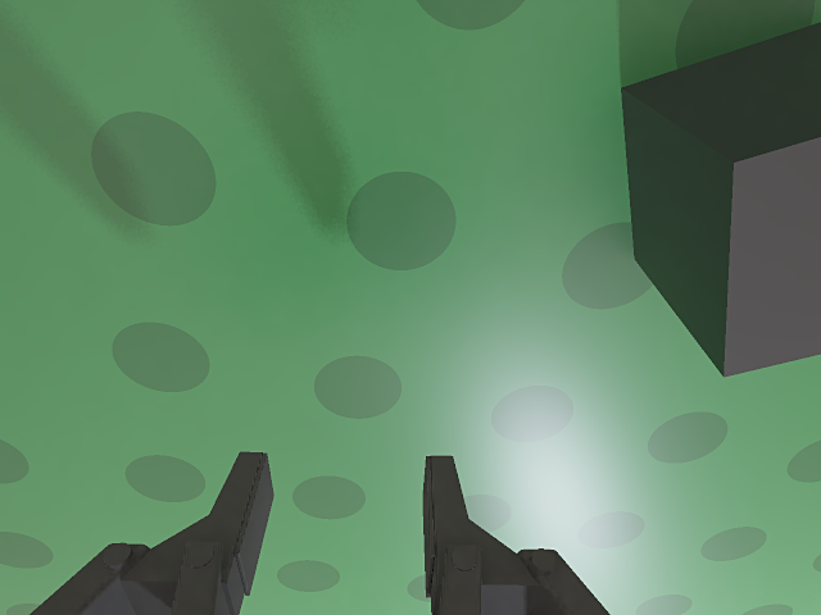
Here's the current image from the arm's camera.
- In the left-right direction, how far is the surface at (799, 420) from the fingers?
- right 14.2 cm
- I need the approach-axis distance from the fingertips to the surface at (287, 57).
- ~2.9 cm
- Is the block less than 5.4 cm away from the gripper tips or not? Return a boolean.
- false
